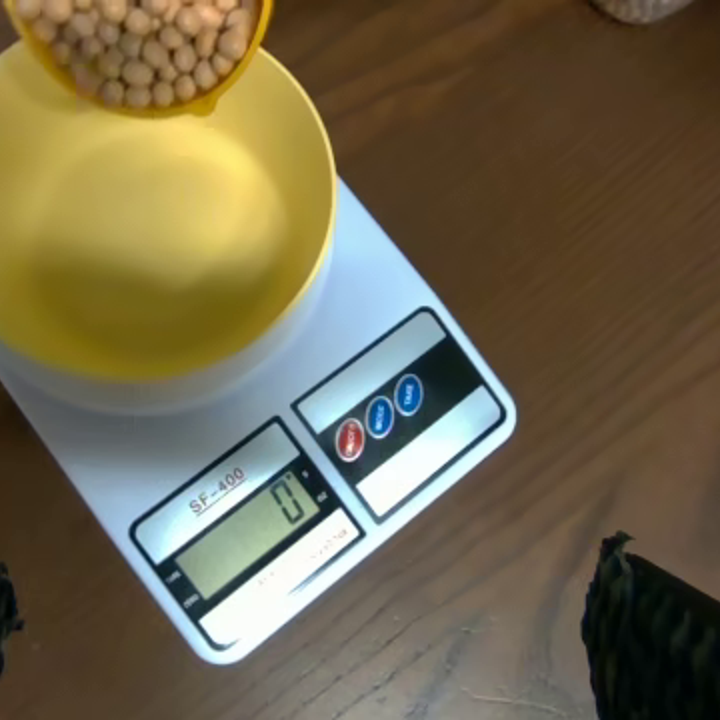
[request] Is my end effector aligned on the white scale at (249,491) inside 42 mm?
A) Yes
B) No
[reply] B
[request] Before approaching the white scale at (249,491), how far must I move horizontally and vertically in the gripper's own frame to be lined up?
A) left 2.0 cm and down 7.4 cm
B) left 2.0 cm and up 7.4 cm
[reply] A
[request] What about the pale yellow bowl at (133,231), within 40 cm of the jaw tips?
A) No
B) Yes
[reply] B
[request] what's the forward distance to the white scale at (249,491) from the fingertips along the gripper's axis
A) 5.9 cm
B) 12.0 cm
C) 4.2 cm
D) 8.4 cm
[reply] B
